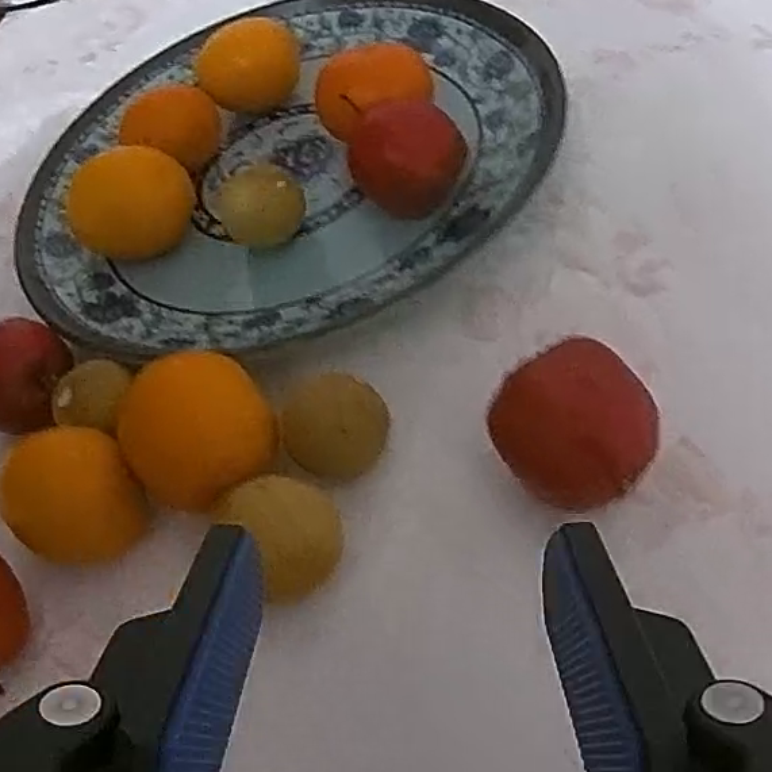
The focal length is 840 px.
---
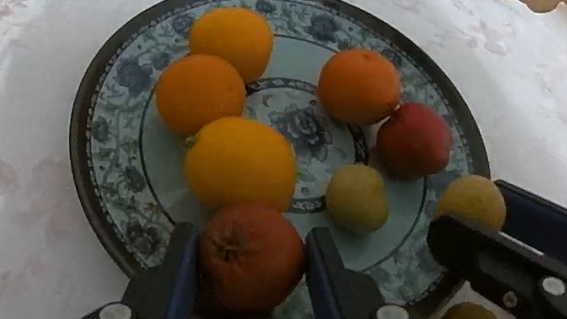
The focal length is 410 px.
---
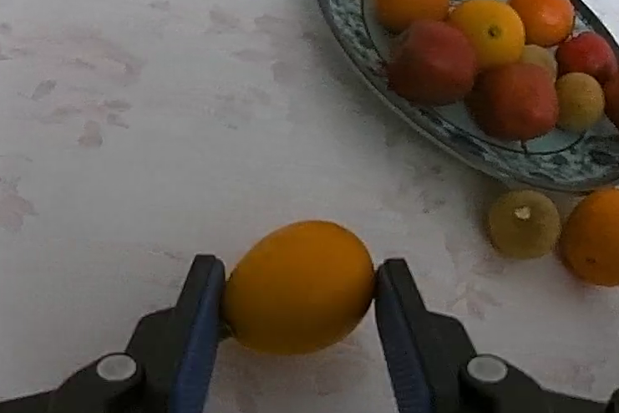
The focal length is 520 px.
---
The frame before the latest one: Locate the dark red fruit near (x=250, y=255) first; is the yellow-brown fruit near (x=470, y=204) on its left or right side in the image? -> right
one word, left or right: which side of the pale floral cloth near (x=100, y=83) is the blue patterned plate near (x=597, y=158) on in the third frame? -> right
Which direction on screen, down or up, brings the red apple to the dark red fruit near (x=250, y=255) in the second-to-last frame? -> down
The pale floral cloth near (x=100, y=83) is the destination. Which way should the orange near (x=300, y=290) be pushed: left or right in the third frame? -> left
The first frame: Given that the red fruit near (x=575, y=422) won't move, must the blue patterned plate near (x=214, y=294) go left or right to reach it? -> right
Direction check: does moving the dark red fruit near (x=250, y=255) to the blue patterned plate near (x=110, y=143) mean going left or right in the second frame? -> left
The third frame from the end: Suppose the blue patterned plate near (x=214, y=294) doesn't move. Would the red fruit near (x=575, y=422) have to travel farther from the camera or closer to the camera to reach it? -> farther
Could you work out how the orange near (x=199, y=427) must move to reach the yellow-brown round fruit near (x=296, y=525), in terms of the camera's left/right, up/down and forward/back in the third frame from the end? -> right by 21 mm, down by 18 mm, back by 9 mm
